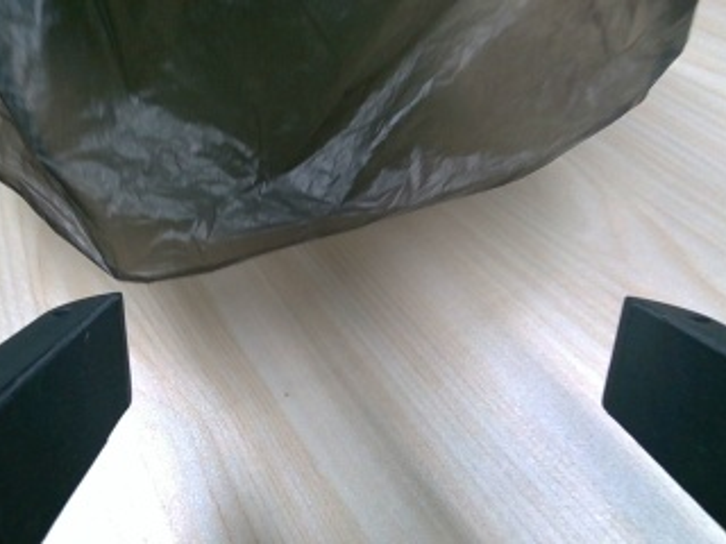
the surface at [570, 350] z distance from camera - 16.1 cm
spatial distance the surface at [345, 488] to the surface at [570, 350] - 8.2 cm
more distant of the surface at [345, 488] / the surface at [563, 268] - the surface at [563, 268]
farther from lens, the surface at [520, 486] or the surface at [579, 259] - the surface at [579, 259]
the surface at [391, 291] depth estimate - 16.8 cm
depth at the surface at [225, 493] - 12.7 cm
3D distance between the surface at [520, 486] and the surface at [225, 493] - 7.8 cm
